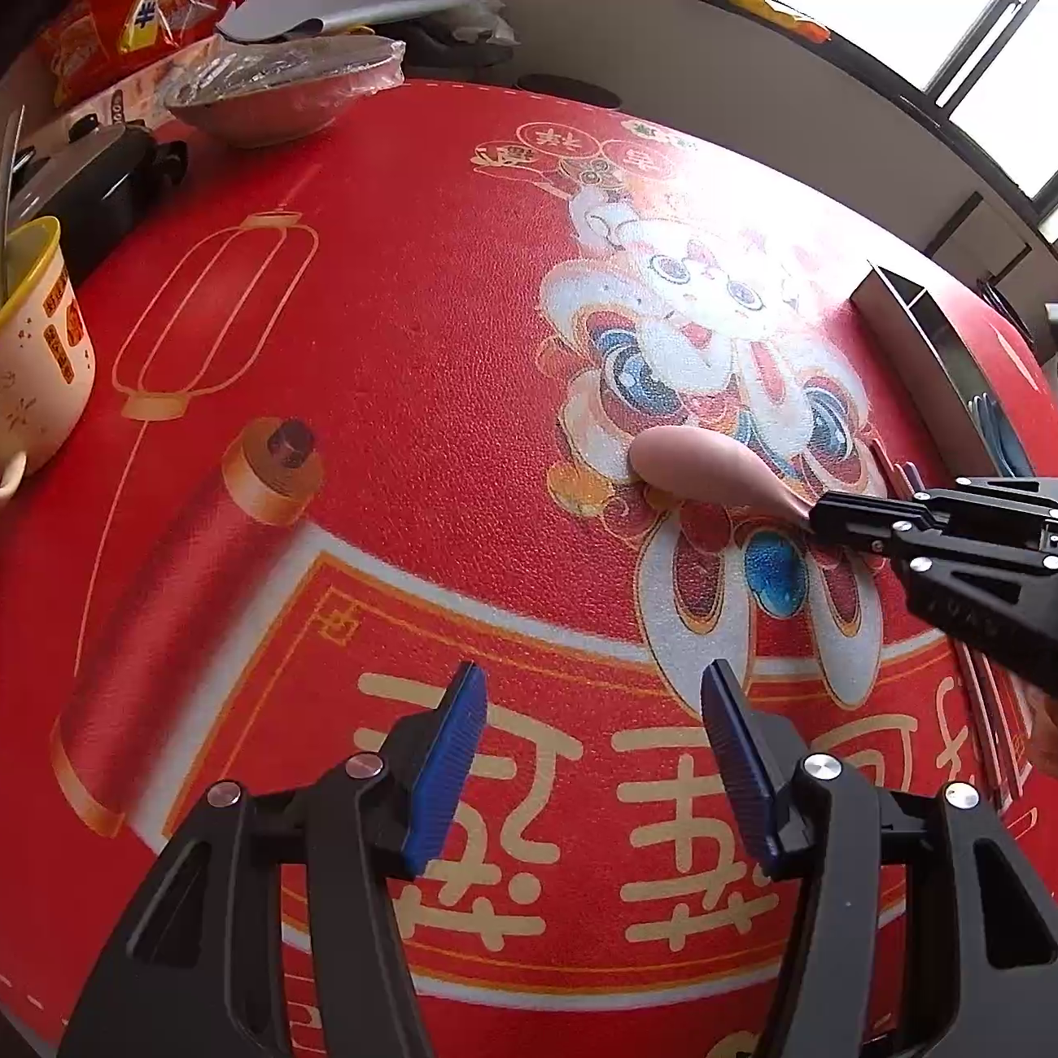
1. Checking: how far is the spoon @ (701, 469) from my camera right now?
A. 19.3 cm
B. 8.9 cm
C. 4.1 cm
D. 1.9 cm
A
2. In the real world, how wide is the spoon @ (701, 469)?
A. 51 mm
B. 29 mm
B
